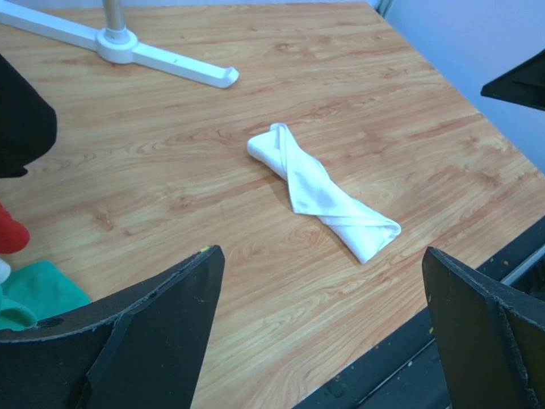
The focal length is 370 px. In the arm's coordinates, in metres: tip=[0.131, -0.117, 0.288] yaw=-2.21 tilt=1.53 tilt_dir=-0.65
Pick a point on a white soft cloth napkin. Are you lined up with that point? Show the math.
White soft cloth napkin: at (363, 228)
Spot straight below the gripper: (239, 391)
Error right in the image ≈ 0.138 m
Error up in the image ≈ 0.216 m
Image right, in the arm's axes = (cos(yaw), sin(yaw)) = (cos(-2.21), sin(-2.21)) = (-0.597, -0.803)
Image up, in the arm's axes = (-sin(yaw), cos(yaw)) = (0.803, -0.597)
Move = error right × image right + error up × image up = 0.138 × (-0.597, -0.803) + 0.216 × (0.803, -0.597) = (0.091, -0.240) m
New position = tip + move = (0.131, -0.117) + (0.091, -0.240) = (0.222, -0.357) m
Length of the move = √(0.091² + (-0.240)²) = 0.257 m
Lined up (within 0.02 m)? 0.257 ≥ 0.02, so no
